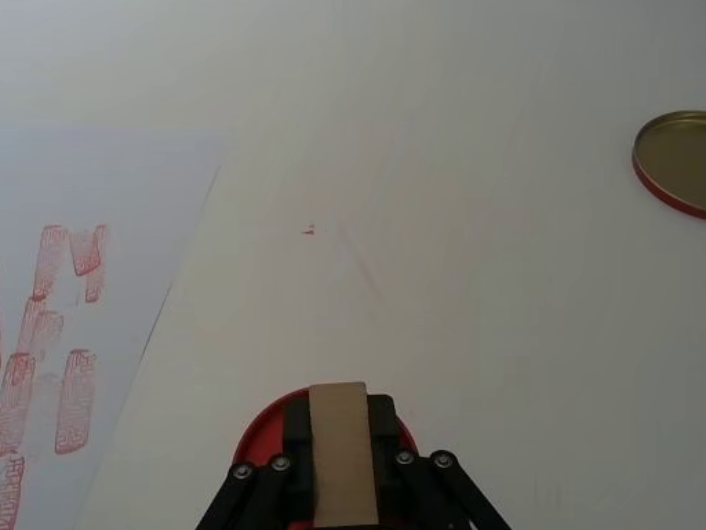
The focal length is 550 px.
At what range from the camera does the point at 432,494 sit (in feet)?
0.448

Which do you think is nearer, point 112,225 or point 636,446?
point 636,446

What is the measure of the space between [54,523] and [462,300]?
0.174 metres

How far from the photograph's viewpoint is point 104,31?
0.335 metres

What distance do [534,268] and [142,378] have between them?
169 mm

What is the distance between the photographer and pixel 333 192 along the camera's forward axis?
263 mm

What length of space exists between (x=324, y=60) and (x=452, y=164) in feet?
0.340

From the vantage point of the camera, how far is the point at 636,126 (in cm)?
28.0

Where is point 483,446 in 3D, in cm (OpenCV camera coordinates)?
(4.6, 6.5, 19.5)

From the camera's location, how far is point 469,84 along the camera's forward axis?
0.979 feet

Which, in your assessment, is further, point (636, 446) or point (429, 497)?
point (636, 446)

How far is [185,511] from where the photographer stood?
0.600 ft

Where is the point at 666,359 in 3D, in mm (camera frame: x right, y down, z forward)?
(120, 36, 212)

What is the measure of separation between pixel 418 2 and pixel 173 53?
0.498ft

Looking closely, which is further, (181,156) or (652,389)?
(181,156)

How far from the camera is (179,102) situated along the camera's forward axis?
0.981ft

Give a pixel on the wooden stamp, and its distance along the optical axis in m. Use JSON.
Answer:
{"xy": [341, 457], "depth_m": 0.153}

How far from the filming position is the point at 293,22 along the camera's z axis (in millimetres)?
331
